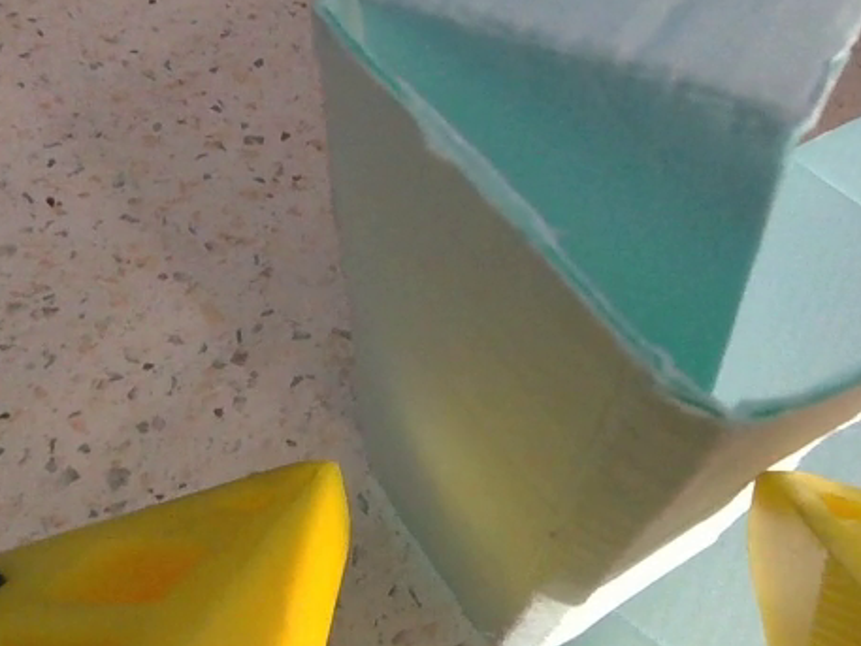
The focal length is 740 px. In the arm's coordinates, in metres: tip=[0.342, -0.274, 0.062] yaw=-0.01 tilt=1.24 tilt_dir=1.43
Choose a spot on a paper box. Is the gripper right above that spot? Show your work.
Paper box: pixel (483, 432)
Spot straight below the gripper: (494, 563)
Gap right in the image: about -0.013 m
Gap up in the image: about 0.000 m
Image right, in the arm's axes = (cos(yaw), sin(yaw)) = (cos(-0.01), sin(-0.01)) = (1.000, -0.010)
Image up, in the arm's axes = (-sin(yaw), cos(yaw)) = (0.010, 1.000)
Move = gap right * image right + gap up * image up = -0.013 * (1.000, -0.010) + 0.000 * (0.010, 1.000) = (-0.013, 0.000) m
Goal = tip + move = (0.342, -0.274) + (-0.013, 0.000) = (0.329, -0.274) m
Distance to move = sqrt((-0.013)^2 + 0.000^2) = 0.013 m
Lined up (within 0.02 m)? 0.013 < 0.02, so yes
